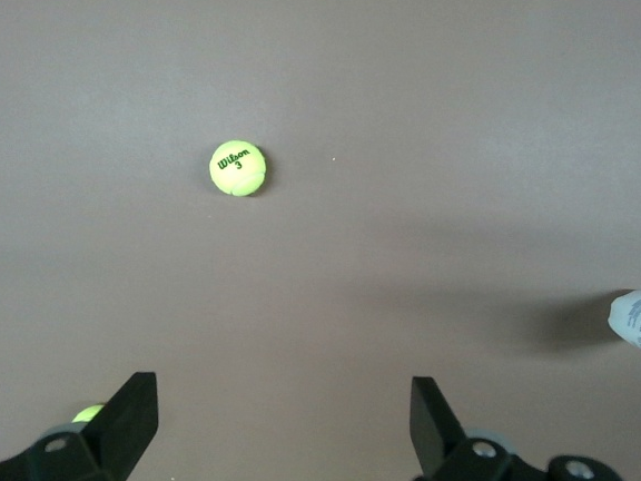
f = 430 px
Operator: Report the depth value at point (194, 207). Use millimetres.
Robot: About 579 millimetres
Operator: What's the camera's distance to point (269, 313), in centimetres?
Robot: About 60.3 centimetres
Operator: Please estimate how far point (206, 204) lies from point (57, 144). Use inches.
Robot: About 8.4 inches
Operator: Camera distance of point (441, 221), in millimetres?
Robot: About 585 millimetres
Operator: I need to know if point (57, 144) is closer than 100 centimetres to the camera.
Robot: Yes
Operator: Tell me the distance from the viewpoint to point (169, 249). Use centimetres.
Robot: About 58.8 centimetres
